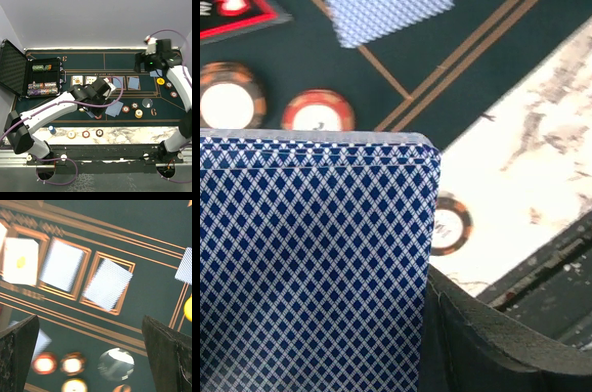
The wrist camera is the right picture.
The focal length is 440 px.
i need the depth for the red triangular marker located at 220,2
23.5 centimetres
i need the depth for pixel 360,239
10.6 centimetres
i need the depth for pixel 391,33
25.4 centimetres
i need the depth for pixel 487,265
31.3 centimetres
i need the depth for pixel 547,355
7.5 centimetres
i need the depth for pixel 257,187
9.8 centimetres
